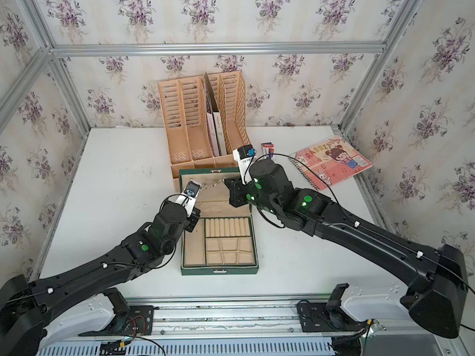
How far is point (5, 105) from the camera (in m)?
0.74
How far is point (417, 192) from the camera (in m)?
0.88
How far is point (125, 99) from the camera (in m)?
1.16
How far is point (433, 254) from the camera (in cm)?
42.8
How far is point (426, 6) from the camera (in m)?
0.83
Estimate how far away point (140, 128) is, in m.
1.26
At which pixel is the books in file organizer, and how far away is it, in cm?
(216, 118), 86.8 cm
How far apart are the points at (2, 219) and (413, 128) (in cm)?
129.4
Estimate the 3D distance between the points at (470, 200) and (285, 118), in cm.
69.2
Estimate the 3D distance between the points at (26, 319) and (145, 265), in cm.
22.0
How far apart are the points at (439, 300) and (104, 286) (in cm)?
54.7
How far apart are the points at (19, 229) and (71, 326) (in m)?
0.45
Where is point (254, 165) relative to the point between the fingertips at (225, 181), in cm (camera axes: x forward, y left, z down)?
-17.4, -5.0, -5.2
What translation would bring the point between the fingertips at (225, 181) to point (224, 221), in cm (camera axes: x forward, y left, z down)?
12.7, -0.6, 14.6
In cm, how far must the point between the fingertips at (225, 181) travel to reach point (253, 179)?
19.8
